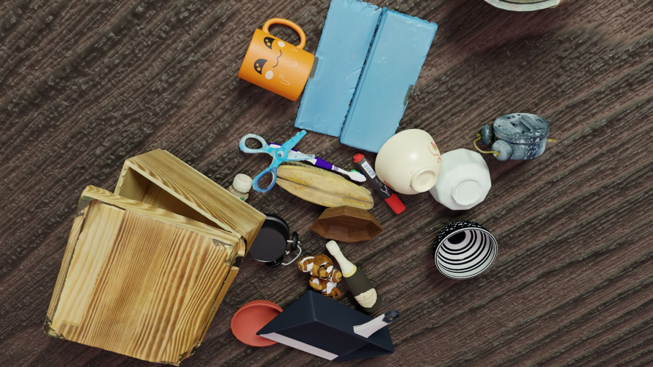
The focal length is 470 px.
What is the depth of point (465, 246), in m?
0.880
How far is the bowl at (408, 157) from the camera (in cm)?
80.6
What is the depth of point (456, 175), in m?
0.823
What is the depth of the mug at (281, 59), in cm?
72.3
